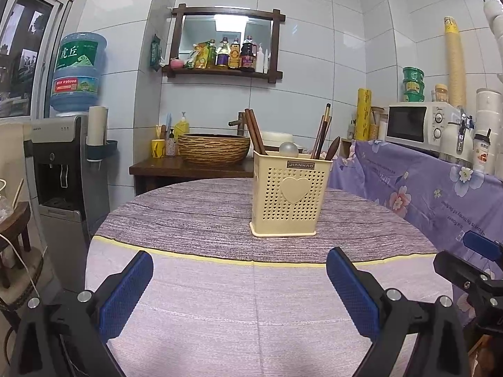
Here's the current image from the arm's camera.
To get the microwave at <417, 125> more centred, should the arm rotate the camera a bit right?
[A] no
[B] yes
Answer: [B] yes
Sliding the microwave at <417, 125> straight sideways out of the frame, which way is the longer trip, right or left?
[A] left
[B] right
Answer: [A] left
